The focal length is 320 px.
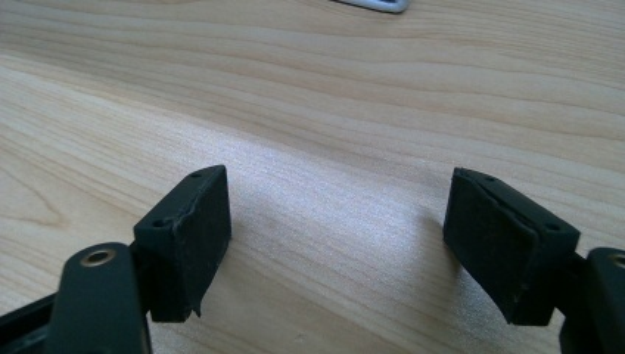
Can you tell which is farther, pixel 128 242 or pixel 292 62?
pixel 292 62

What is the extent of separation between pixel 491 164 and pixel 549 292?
6.3cm

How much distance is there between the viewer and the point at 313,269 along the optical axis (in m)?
0.099

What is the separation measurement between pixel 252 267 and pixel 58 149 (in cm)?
8.8

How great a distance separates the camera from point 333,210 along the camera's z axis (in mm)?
108

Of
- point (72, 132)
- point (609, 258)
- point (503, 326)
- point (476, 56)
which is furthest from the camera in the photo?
point (476, 56)

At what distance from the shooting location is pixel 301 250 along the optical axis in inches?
4.01

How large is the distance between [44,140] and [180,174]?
0.186 ft

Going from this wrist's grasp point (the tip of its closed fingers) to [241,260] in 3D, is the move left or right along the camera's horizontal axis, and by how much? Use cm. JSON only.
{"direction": "left", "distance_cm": 3.1}

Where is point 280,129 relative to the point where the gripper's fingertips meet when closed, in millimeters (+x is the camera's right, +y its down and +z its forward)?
(-21, -25, 12)

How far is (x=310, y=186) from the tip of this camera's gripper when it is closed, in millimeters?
10

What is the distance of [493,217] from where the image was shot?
0.072m

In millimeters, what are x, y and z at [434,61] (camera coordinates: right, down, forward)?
(54, -51, 142)

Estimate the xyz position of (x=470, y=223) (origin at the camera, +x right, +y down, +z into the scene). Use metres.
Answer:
(0.040, 0.012, 0.080)

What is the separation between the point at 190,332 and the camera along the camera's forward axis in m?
0.090

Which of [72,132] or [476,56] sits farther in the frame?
[476,56]

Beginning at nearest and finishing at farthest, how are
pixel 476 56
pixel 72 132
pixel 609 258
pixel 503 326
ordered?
pixel 609 258 → pixel 503 326 → pixel 72 132 → pixel 476 56

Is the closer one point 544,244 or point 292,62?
point 544,244

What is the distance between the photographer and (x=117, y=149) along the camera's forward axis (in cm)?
11.9

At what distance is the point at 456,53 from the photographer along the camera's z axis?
0.474 ft

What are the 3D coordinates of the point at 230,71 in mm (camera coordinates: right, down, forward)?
(-35, -45, 138)

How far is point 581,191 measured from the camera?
4.42 inches

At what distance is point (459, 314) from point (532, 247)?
0.136ft

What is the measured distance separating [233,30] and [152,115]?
0.057 metres

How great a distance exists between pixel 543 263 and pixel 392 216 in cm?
4.9

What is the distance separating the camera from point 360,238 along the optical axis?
0.104 metres

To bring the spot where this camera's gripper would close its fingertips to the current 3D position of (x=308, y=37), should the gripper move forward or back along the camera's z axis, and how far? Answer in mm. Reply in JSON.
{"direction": "forward", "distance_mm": 36}
